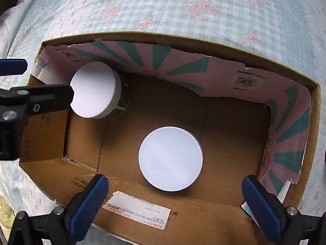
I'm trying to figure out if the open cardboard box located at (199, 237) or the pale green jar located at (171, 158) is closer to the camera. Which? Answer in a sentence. The closer one is the open cardboard box.
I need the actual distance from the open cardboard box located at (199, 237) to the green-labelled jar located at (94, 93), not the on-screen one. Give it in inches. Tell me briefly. Just about 7.3 inches.
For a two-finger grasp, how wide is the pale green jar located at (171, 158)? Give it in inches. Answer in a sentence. I'd put it at 2.7 inches.
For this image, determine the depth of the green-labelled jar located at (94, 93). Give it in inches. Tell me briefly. 6.4 inches or so.
